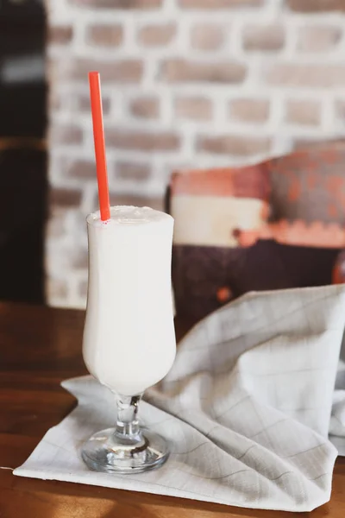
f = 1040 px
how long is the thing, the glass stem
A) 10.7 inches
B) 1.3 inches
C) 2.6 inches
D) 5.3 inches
B

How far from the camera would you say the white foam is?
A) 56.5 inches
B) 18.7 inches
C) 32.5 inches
C

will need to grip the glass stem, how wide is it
0.6 inches

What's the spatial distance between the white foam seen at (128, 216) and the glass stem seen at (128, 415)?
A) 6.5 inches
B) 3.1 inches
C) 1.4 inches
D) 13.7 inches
A

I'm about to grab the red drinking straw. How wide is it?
0.3 inches

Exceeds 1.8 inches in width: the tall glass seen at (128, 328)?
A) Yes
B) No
A

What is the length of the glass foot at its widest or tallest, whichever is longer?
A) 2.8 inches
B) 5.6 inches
A

